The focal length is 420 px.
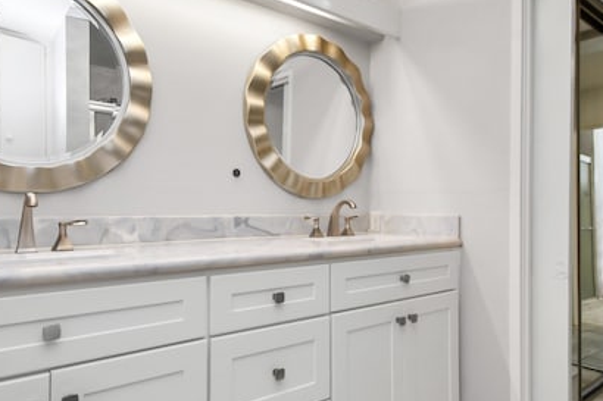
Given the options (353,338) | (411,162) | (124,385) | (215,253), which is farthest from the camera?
(411,162)

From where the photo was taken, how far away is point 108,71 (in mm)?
1582

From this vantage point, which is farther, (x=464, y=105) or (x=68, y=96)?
(x=464, y=105)

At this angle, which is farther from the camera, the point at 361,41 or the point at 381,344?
the point at 361,41

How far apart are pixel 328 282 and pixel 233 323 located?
1.27 feet

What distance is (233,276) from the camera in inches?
49.1

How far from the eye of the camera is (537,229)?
69.7 inches

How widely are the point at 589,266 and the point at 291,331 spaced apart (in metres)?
2.10

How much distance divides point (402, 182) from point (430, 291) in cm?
63

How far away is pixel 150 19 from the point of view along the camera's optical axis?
5.50 ft

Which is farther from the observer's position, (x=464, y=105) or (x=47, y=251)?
(x=464, y=105)

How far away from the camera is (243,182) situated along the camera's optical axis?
6.38ft

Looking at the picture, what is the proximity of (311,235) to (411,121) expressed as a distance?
792 mm

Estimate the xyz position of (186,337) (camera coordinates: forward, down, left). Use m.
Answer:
(1.15, 0.38, 0.32)

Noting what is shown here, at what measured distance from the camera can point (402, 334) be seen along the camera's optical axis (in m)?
1.71

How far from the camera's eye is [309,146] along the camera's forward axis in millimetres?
2190

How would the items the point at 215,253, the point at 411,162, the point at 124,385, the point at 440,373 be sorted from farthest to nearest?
the point at 411,162
the point at 440,373
the point at 215,253
the point at 124,385

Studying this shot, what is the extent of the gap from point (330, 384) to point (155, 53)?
4.69ft

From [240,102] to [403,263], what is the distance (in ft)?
3.34

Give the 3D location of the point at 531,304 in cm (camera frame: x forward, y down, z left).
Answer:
(178, 43, -94)

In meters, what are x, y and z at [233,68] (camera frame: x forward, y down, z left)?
(1.92, -0.60, 0.31)

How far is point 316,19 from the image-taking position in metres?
2.17

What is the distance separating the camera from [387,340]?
166cm
